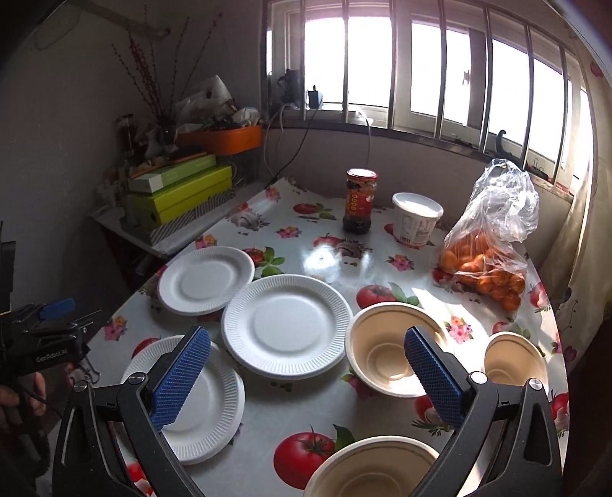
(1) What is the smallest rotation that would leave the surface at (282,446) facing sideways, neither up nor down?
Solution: 90 deg.
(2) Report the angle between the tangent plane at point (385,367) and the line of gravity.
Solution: 83 deg.
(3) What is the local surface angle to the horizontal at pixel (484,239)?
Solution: 79 deg.
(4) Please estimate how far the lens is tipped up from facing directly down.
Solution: 56 deg.
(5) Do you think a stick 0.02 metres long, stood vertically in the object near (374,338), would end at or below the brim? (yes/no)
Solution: Yes.
